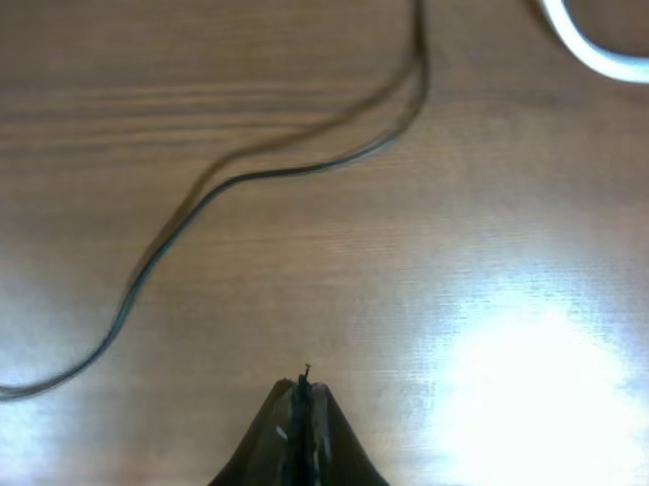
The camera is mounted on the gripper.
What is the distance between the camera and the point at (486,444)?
Roughly 339 millimeters
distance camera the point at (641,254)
Roughly 307 millimeters
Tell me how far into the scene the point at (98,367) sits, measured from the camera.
Roughly 319 millimeters
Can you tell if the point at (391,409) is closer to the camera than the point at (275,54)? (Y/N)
N
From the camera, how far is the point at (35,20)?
Roughly 267 millimeters
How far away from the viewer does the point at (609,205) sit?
Roughly 298 millimeters
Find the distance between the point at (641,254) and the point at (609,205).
Roughly 43 millimeters
